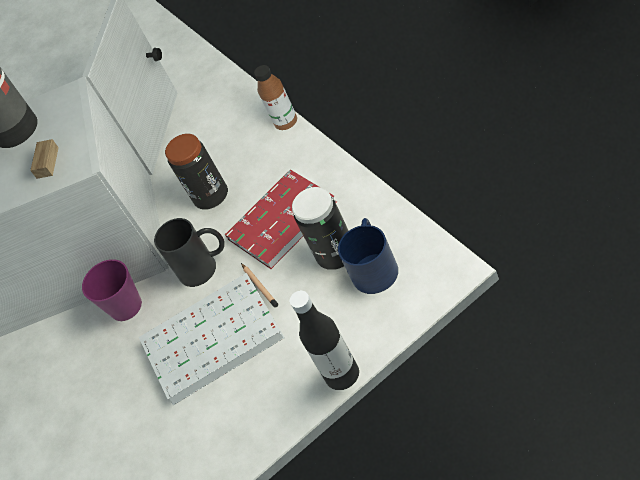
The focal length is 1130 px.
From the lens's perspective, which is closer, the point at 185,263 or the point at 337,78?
the point at 185,263

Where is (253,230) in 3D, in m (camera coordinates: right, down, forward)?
(-0.123, -0.018, 2.089)

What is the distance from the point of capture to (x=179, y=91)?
2408 mm

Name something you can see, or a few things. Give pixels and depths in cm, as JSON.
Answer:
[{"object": "book", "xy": [210, 338], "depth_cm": 196.6}, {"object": "mug", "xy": [365, 250], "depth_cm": 198.1}]

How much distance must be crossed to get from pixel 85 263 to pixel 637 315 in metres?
1.462

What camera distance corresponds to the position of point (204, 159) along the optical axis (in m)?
2.092

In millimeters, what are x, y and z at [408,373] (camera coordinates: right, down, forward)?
(230, 347, 2939)

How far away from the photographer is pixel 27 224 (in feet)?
6.386

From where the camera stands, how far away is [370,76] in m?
3.626

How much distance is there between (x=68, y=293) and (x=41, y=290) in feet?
0.166

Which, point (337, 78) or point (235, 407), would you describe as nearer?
point (235, 407)

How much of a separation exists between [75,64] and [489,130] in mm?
1313

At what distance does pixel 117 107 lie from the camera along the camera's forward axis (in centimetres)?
215.6

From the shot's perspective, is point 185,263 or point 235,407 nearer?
point 235,407

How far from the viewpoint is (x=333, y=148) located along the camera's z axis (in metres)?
2.177

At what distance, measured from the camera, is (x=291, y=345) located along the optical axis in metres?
1.935

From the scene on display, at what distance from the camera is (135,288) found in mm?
2060

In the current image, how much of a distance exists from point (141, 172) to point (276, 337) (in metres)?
0.491
